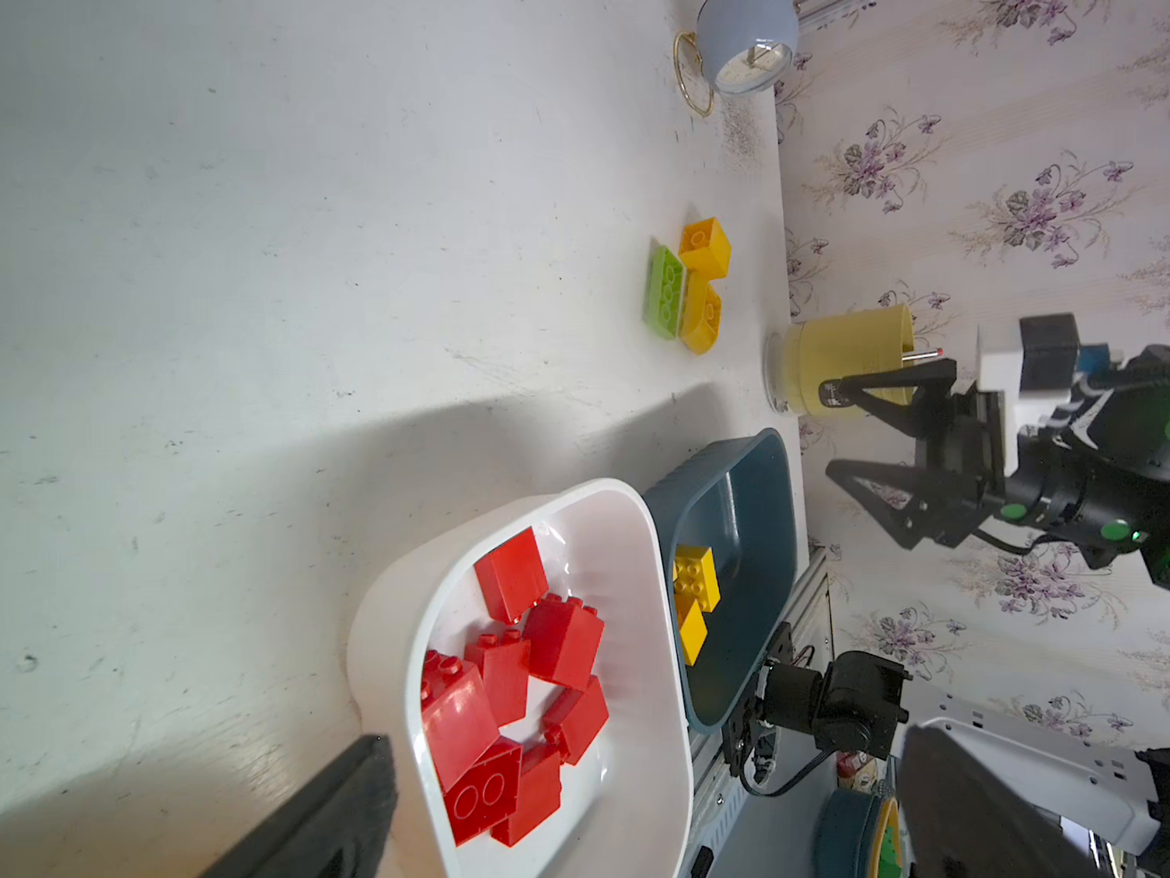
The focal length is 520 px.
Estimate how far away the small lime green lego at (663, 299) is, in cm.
42.7
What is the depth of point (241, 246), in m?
0.193
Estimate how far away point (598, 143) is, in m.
0.374
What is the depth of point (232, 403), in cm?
19.0
